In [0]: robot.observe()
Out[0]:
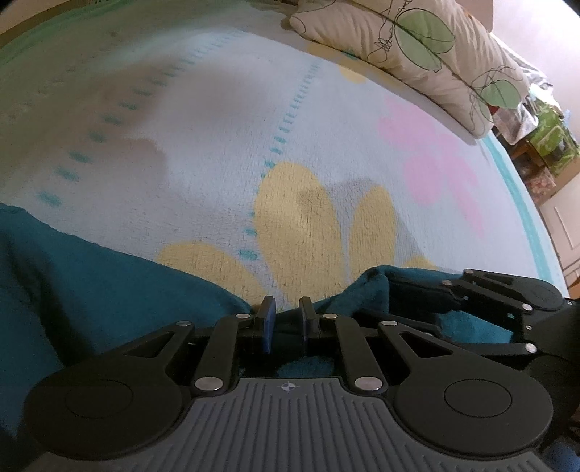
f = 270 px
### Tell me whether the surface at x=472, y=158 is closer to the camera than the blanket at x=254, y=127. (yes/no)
No.

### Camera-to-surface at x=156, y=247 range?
15.3 cm.

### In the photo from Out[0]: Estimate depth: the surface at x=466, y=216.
30.9 cm.

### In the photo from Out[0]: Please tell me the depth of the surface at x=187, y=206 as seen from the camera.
17.4 cm.

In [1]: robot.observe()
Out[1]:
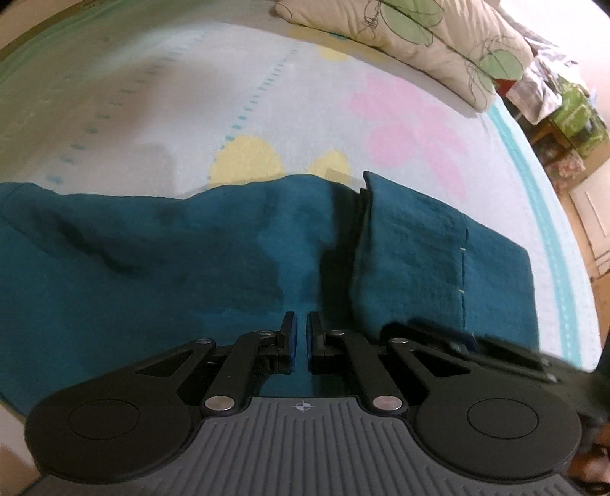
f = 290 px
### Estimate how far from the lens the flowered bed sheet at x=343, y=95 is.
36.2 cm.

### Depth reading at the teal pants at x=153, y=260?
16.6 cm.

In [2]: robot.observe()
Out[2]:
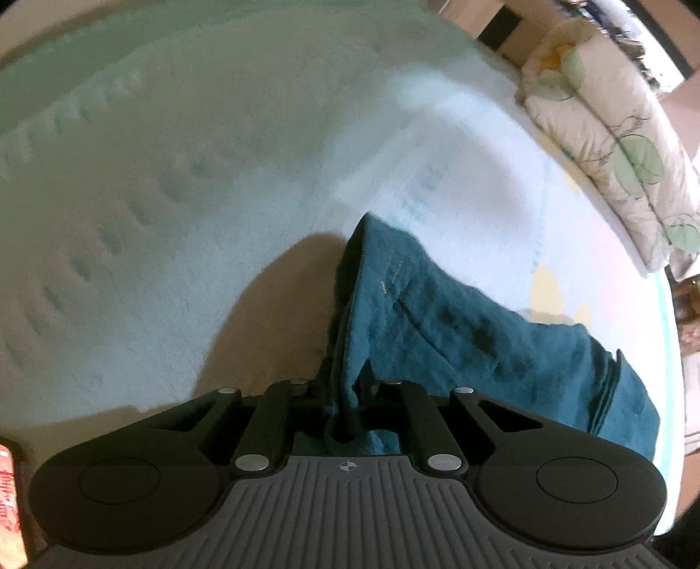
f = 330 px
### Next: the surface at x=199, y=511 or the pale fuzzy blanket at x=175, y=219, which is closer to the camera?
The surface at x=199, y=511.

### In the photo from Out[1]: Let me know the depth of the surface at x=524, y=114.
107.7 cm.

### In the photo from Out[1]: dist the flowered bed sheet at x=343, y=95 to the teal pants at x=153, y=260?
34.2 cm.

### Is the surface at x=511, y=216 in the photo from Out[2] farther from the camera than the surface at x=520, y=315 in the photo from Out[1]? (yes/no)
Yes.

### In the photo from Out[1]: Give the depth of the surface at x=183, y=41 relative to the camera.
32.7 cm.

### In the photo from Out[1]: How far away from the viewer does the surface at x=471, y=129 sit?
46.8 cm.

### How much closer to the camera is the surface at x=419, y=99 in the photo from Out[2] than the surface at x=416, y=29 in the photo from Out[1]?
8.2 cm.

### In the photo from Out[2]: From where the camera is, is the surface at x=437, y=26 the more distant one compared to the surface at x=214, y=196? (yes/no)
Yes.

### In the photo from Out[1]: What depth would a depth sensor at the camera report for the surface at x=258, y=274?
18.4 cm.

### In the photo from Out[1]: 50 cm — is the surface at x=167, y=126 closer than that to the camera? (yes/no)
Yes.

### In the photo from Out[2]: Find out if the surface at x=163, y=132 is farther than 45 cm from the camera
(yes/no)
No.

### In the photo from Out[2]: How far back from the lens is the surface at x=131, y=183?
16.2 cm.

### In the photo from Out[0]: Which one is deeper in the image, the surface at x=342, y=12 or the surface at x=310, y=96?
The surface at x=342, y=12.

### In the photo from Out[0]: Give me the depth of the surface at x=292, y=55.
37.3 cm.

